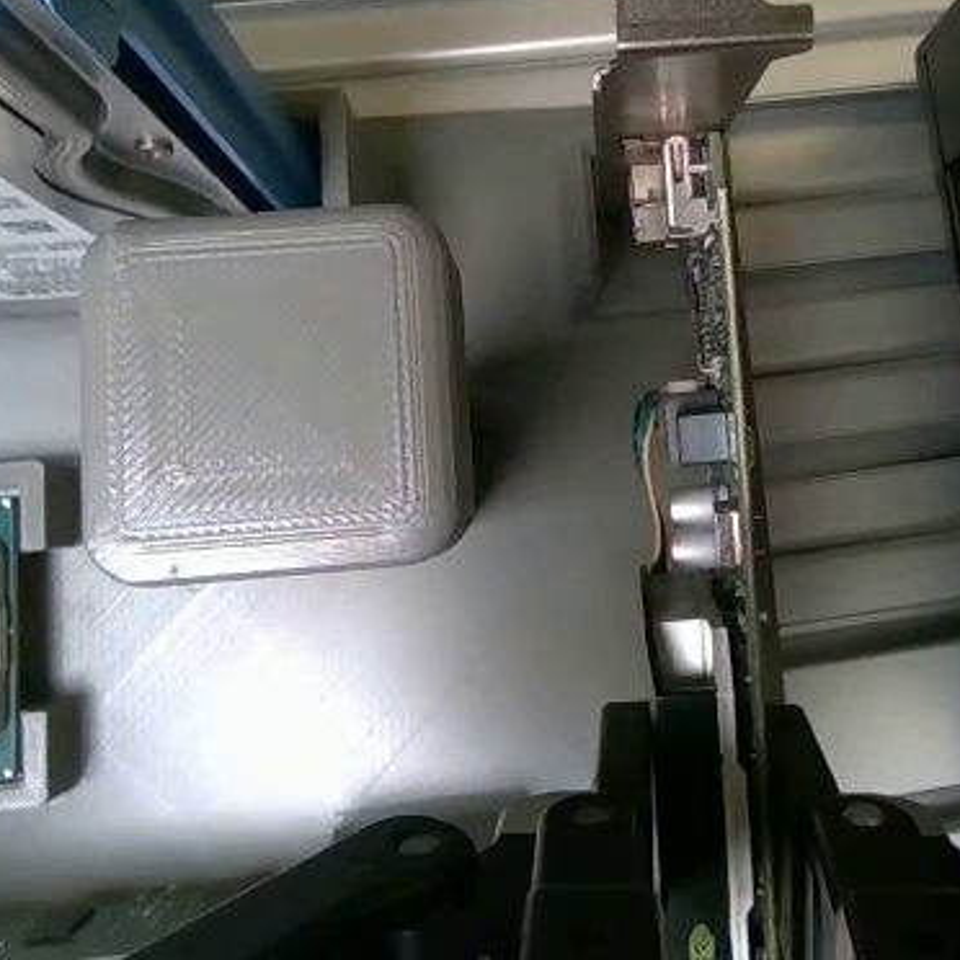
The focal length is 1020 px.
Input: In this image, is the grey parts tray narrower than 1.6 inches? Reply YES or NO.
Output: YES
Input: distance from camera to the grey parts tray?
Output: Its depth is about 3.1 inches.
